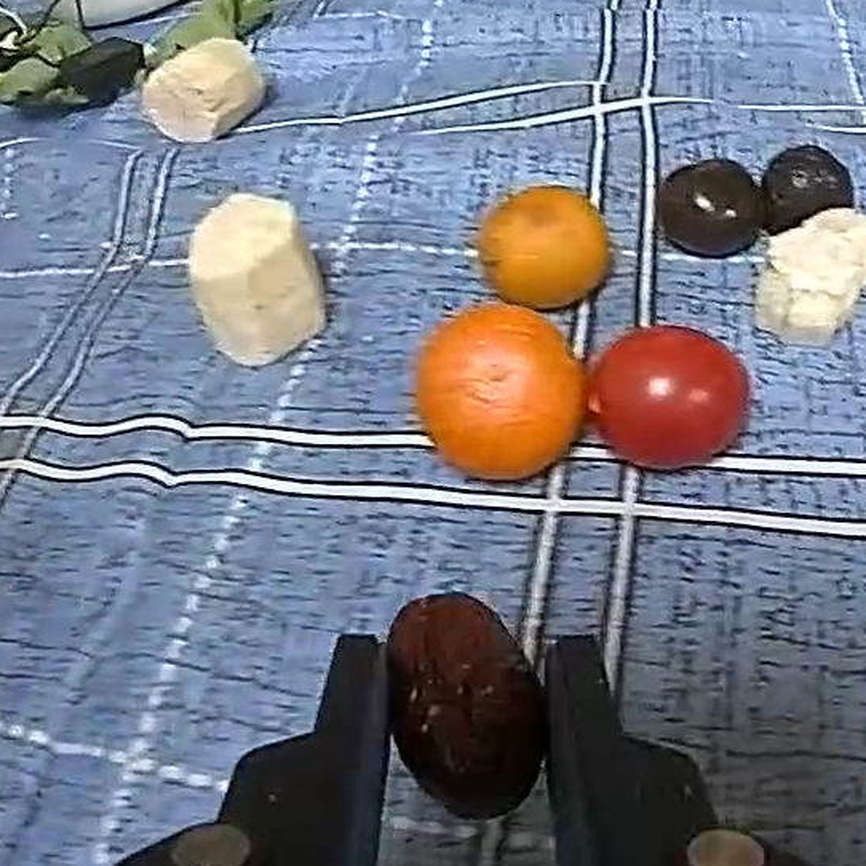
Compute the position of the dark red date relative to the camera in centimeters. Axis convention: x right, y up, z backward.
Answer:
(0.1, -3.1, -11.2)
